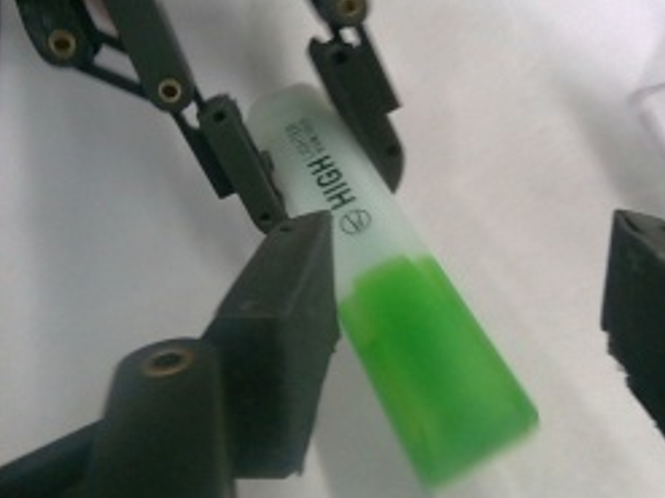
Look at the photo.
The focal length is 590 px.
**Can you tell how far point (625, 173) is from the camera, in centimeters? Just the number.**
19.4

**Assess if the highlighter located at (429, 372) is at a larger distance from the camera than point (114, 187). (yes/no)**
no

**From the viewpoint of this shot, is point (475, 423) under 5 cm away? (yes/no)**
no

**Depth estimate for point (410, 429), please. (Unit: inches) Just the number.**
4.3

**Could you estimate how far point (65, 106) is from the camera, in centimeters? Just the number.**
23.3

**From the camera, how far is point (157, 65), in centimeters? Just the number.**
13.1

